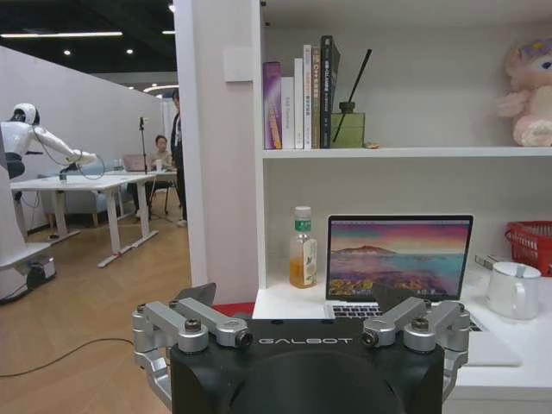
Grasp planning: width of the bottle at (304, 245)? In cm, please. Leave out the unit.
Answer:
6.4
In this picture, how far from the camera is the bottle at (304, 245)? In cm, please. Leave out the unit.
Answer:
82.7
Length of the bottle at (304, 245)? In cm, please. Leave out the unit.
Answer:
20.3
